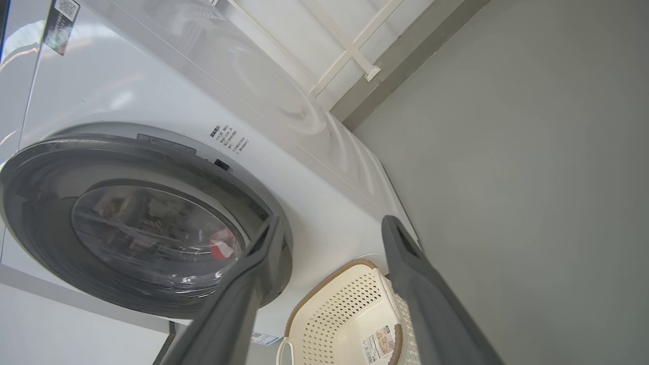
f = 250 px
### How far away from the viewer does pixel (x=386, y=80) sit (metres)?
1.006 m

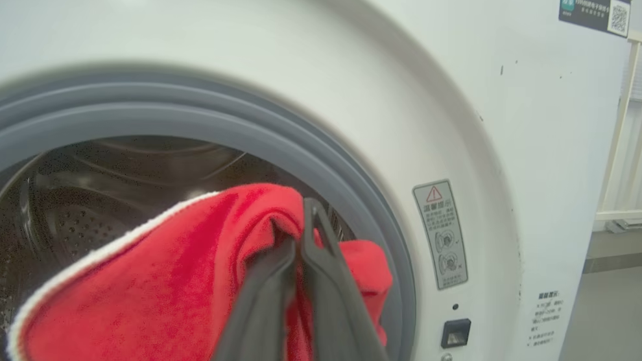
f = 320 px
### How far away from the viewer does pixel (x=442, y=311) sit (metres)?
0.236 m

